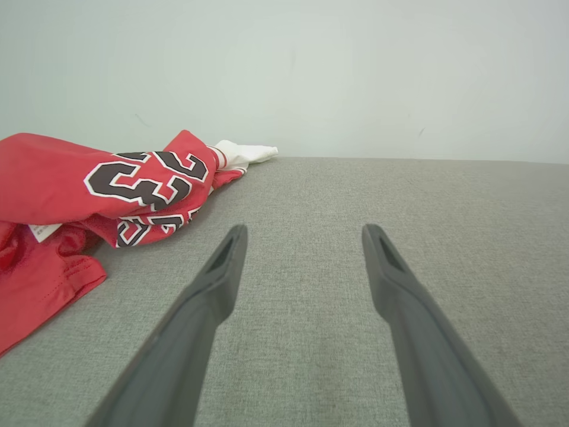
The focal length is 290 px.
<question>In the actual world, the jersey at pixel (x=40, y=196) is how far from point (x=467, y=38) (centimetres)?</question>
<answer>~65.4 cm</answer>
<question>Tell me the distance from the camera to point (x=237, y=101). (Unit: centimetres)</question>
<answer>~59.6 cm</answer>
<question>how far away is point (x=384, y=283) from point (x=166, y=22)
(Unit: centimetres)</question>
<answer>~62.3 cm</answer>
<question>please estimate depth for the jersey at pixel (x=40, y=196)
(Unit: centimetres)</question>
<answer>~22.6 cm</answer>
<question>Tell which is farther away: point (x=562, y=95) or point (x=559, y=323).</question>
<answer>point (x=562, y=95)</answer>
<question>Relative to the camera, is point (x=384, y=283) nearer than point (x=53, y=308)?</question>
<answer>yep</answer>
<question>What's the distance to point (x=467, y=38) from the camera position (centimetres)?</question>
<answer>~50.3 cm</answer>
